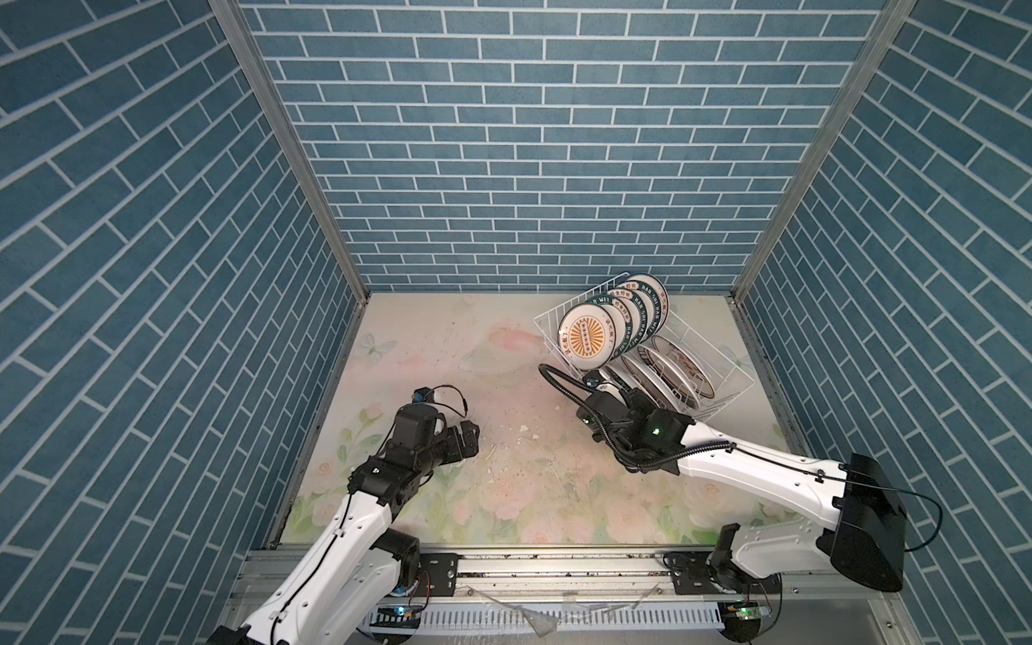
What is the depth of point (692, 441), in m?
0.535
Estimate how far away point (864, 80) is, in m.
0.792
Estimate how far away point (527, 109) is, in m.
0.850
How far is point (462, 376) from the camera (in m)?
1.046
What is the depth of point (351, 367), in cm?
106.4
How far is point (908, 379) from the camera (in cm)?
70.5
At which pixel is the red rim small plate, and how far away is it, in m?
(664, 307), 1.029 m
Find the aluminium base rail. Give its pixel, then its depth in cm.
(433, 572), 74.7 cm
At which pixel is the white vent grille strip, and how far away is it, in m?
(687, 616), 0.715 m
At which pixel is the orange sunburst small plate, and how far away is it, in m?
(587, 334), 1.035 m
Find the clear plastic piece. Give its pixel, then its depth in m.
(540, 623), 0.700 m
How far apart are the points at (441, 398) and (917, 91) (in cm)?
101.9
